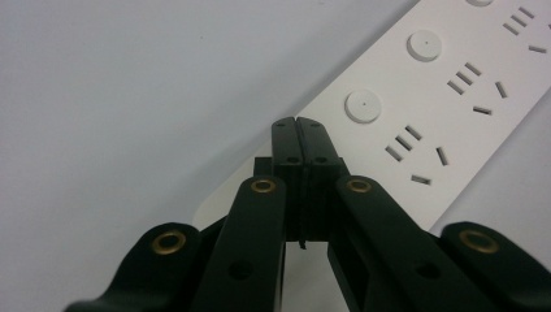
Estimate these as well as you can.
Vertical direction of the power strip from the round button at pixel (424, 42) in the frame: down
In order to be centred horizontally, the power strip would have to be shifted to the left.
